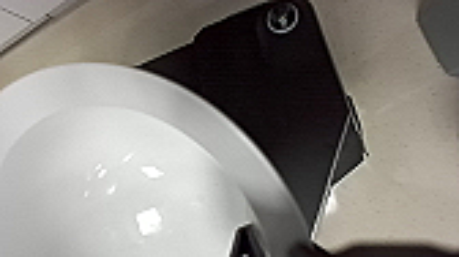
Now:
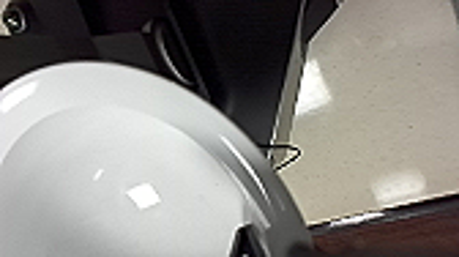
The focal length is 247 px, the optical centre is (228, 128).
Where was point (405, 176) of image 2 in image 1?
out of view
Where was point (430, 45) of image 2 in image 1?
[453, 200]
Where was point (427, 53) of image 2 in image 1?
[451, 208]
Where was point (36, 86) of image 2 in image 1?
moved
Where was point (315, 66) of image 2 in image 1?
[333, 200]
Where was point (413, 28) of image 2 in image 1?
[434, 181]
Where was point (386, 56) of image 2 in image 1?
[408, 202]
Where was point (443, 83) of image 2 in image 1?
out of view
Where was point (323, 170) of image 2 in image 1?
out of view
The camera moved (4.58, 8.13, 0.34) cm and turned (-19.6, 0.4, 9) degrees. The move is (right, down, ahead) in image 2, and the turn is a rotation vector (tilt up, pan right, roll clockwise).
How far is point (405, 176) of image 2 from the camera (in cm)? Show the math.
Same point in image 1: out of view, so can't triangulate
Estimated depth ≈ 68.1 cm
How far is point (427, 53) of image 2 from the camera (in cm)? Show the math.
Same point in image 1: (451, 208)
Lens distortion: small
Corrected for the turn = (451, 208) rotated by (19.6, -0.4, -9) degrees = (445, 87)
Parallax in y = 87 − 53 = 34 px
Pixels from centre = 87 − 128 = -41 px
Depth = (focal length × move down − pixels from centre × move ahead) ÷ parallax = (247 × 8.13 − (-41) × 0.34) ÷ 34 = (2008.11 − (-13.94)) ÷ 34 = 2022.05 ÷ 34 = 59.5 cm
